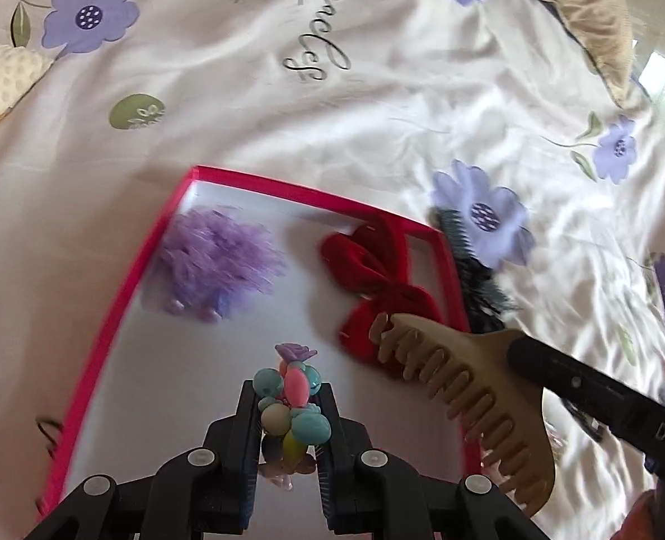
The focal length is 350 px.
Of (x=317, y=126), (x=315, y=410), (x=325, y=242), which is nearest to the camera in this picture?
(x=315, y=410)

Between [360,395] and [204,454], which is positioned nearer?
[204,454]

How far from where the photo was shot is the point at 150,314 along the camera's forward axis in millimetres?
179

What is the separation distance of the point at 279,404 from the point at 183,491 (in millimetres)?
43

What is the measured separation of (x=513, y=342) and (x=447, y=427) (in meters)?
0.085

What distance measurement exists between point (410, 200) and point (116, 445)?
12.79 inches

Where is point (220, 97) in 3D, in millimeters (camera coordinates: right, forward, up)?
(-110, 315, 183)

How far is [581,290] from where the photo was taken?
14.95 inches

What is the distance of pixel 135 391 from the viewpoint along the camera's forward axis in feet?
0.494

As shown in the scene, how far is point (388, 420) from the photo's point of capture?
0.190m

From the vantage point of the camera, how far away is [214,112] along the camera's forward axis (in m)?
0.305

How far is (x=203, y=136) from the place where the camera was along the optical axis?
0.287 metres

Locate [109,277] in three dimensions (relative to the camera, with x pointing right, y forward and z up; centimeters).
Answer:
(-14.0, 18.6, -0.2)

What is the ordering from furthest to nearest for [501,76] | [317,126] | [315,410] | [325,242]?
1. [501,76]
2. [317,126]
3. [325,242]
4. [315,410]

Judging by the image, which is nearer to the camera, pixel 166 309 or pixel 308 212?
pixel 166 309

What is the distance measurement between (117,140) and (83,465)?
270 mm

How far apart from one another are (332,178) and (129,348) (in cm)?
23.1

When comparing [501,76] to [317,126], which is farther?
[501,76]

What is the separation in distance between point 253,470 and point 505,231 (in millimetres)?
406

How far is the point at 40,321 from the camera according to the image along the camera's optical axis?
14.8 cm

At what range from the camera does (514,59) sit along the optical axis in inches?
15.67

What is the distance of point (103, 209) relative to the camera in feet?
0.702

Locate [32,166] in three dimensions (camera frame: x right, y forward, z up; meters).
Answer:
(-0.250, 0.203, 0.099)
